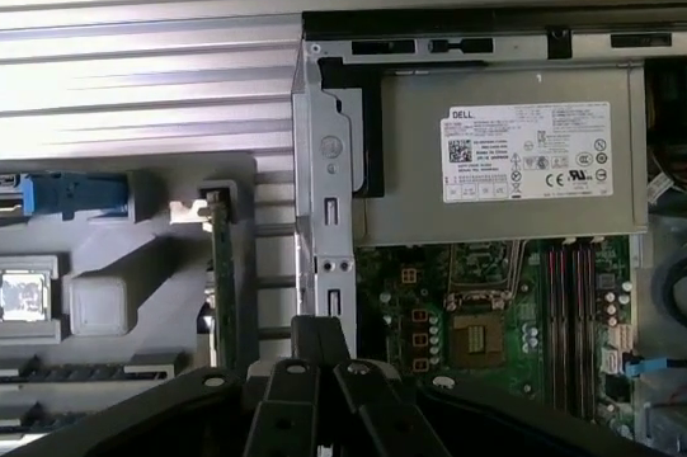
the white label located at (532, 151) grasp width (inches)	1.6
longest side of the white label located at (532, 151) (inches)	3.0
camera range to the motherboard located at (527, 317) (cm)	36.9
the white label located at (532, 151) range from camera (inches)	8.8
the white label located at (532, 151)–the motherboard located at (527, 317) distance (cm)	19.8
